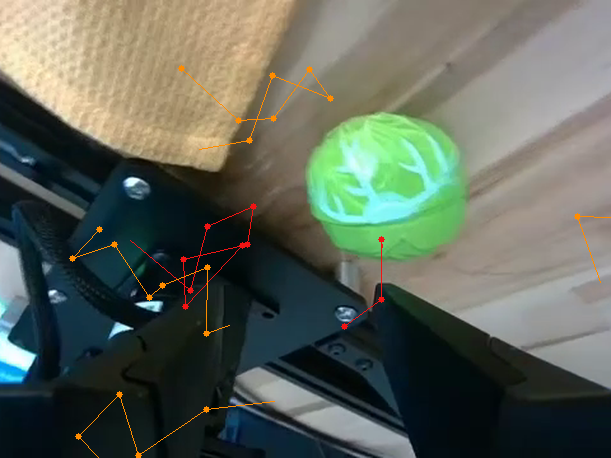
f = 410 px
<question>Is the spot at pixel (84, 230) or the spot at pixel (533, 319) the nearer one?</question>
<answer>The spot at pixel (84, 230)</answer>
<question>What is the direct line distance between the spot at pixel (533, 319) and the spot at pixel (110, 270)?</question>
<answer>Approx. 21.3 centimeters</answer>
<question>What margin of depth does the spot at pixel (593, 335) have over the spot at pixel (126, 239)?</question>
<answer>Approx. 7.1 centimeters</answer>
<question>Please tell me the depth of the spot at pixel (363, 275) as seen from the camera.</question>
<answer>Approx. 20.9 centimeters</answer>
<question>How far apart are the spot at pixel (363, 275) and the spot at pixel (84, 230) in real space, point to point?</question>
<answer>Approx. 13.0 centimeters</answer>
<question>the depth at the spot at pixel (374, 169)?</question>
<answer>Approx. 12.1 centimeters</answer>
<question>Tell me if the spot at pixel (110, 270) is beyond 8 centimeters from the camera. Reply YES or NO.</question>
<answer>YES</answer>
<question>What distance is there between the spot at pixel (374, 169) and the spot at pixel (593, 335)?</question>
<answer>Approx. 18.9 centimeters</answer>
